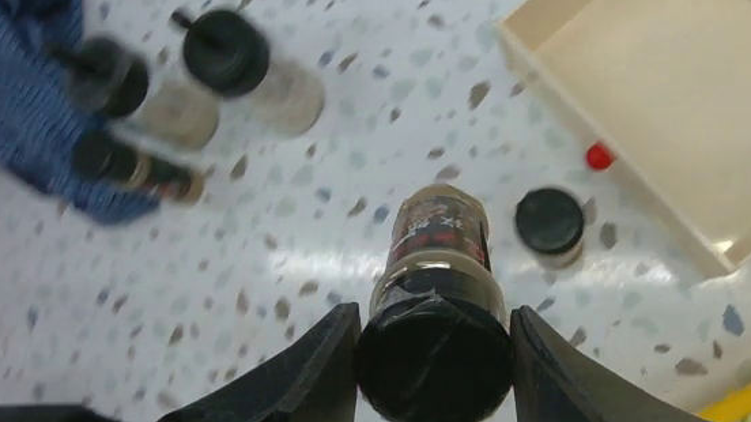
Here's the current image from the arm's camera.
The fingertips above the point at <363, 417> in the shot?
Yes.
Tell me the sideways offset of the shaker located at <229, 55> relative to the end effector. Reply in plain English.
Just about 150 mm left.
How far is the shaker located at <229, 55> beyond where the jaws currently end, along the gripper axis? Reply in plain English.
Approximately 265 mm.
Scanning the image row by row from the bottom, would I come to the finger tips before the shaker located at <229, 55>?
Yes.
